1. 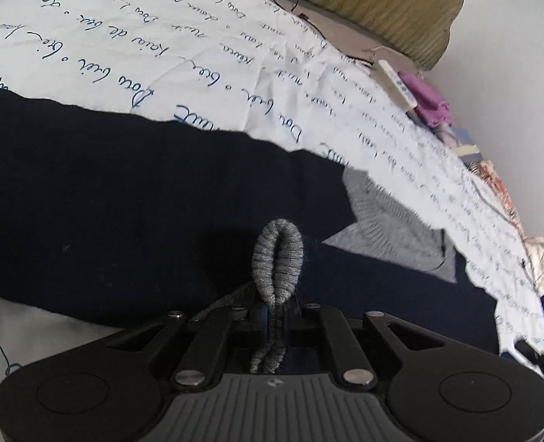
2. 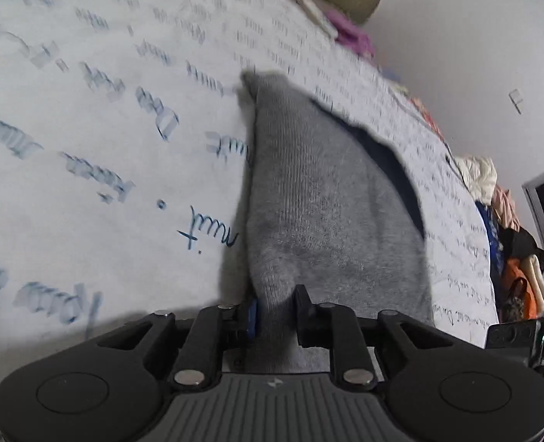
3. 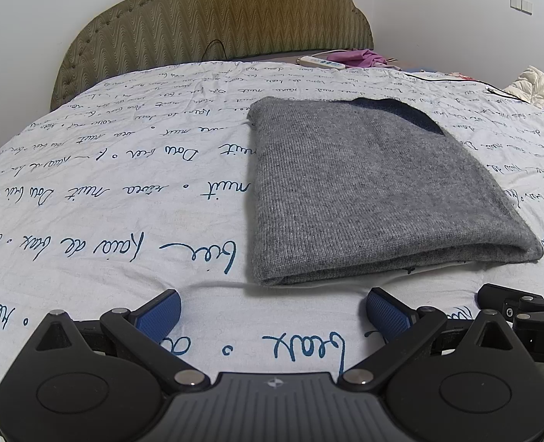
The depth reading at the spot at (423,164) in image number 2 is 0.575 m.
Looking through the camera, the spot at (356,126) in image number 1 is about 0.328 m away.
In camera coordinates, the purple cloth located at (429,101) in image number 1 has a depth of 0.726 m.
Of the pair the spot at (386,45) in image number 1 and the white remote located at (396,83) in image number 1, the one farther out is the spot at (386,45) in image number 1.
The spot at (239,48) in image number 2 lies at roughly 0.266 m from the camera.
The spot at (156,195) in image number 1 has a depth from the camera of 0.150 m.
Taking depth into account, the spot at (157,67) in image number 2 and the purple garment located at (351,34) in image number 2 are 0.904 m apart.
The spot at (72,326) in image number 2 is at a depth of 0.089 m.
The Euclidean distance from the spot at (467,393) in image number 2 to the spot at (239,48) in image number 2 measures 0.323 m.
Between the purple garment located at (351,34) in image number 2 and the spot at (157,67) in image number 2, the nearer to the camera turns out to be the spot at (157,67) in image number 2.
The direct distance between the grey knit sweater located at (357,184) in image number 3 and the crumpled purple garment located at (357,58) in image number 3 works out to 0.967 m.
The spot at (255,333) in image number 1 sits 0.094 m from the camera.
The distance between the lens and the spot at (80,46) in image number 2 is 0.134 m.
